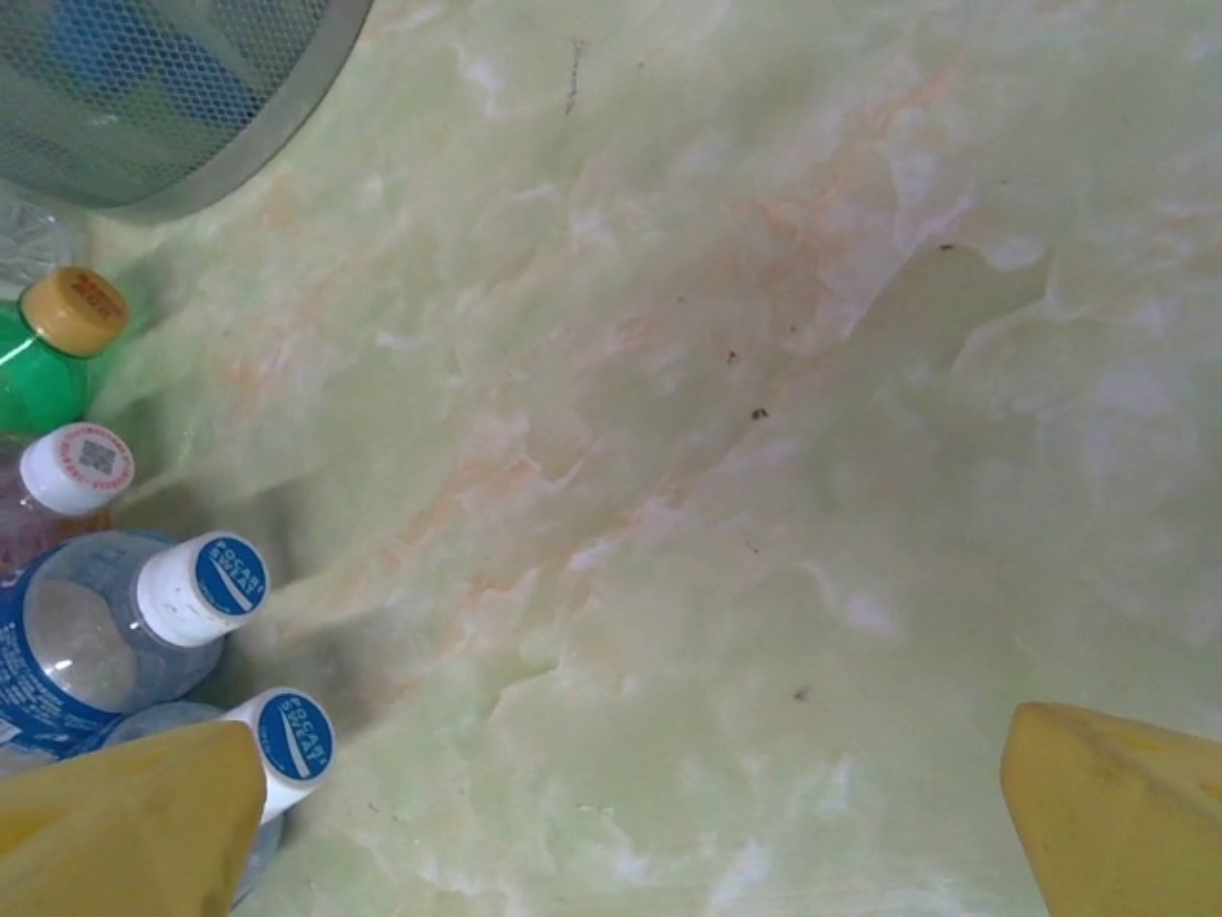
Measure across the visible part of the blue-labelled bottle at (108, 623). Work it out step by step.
Physical span ~ 5.5 cm
Opposite edges: (66, 542), (150, 703)
Span in the image = sqrt((150 - 66)**2 + (703 - 542)**2) = 182 px
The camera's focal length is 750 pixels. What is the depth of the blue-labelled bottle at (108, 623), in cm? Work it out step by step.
Depth = focal length * physical span / span in the image = 750 * 5.5 / 182 = 22.7 cm
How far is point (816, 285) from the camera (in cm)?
19.7
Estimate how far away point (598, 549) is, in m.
0.209
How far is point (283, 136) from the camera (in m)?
0.295
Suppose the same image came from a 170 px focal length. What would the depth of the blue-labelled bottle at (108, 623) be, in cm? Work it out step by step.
Depth = focal length * physical span / span in the image = 170 * 5.5 / 182 = 5.1 cm
